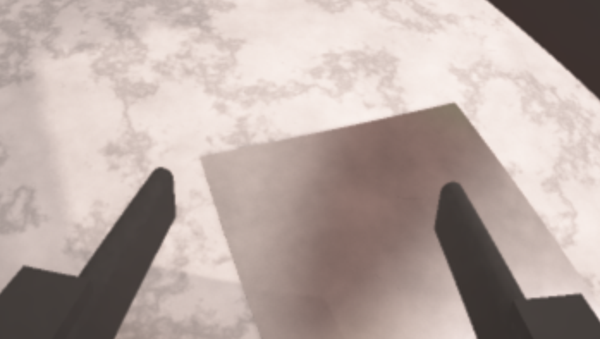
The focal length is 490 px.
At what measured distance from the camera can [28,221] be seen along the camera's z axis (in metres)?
0.293

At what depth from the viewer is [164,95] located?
378mm

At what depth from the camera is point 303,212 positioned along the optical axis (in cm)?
32.9

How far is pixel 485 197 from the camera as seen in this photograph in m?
0.356

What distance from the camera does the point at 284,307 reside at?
0.287 metres

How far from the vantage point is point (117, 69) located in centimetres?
38.9

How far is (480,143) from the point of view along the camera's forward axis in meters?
0.389

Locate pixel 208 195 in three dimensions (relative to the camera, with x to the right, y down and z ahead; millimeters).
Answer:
(-62, 18, 329)

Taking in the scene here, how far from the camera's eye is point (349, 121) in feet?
1.274

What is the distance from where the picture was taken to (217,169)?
0.341 metres

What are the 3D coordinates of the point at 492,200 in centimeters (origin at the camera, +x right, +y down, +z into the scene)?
(14.7, 2.7, 35.4)
